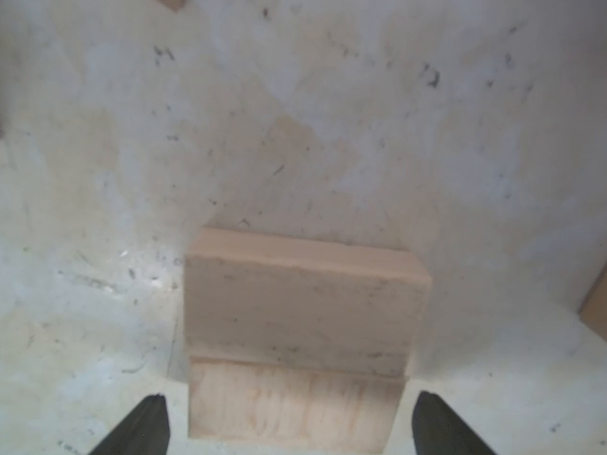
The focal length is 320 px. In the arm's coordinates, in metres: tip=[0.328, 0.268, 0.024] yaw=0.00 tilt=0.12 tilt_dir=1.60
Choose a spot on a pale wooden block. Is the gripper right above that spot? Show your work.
Pale wooden block: pixel (329, 411)
Going straight down, the gripper lands at: (296, 392)
Gap right in the image ≈ 0.009 m
Gap up in the image ≈ 0.003 m
Image right, in the arm's axes = (cos(yaw), sin(yaw)) = (cos(0.00), sin(0.00)) = (1.000, 0.000)
Image up, in the arm's axes = (-sin(yaw), cos(yaw)) = (0.000, 1.000)
Move = gap right * image right + gap up * image up = 0.009 * (1.000, 0.000) + 0.003 * (0.000, 1.000) = (0.009, 0.003) m
Goal = tip + move = (0.328, 0.268) + (0.009, 0.003) = (0.337, 0.271) m
Distance to move = sqrt(0.009^2 + 0.003^2) = 0.009 m
Lined up (within 0.02 m)? 0.009 < 0.02, so yes
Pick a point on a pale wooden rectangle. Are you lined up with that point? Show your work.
Pale wooden rectangle: pixel (288, 302)
Going straight down, the gripper lands at: (296, 392)
Gap right in the image ≈ -0.002 m
Gap up in the image ≈ 0.035 m
Image right, in the arm's axes = (cos(yaw), sin(yaw)) = (cos(0.00), sin(0.00)) = (1.000, 0.000)
Image up, in the arm's axes = (-sin(yaw), cos(yaw)) = (0.000, 1.000)
Move = gap right * image right + gap up * image up = -0.002 * (1.000, 0.000) + 0.035 * (0.000, 1.000) = (-0.002, 0.035) m
Goal = tip + move = (0.328, 0.268) + (-0.002, 0.035) = (0.326, 0.303) m
Distance to move = sqrt((-0.002)^2 + 0.035^2) = 0.035 m
Lined up (within 0.02 m)? 0.035 >= 0.02, so no
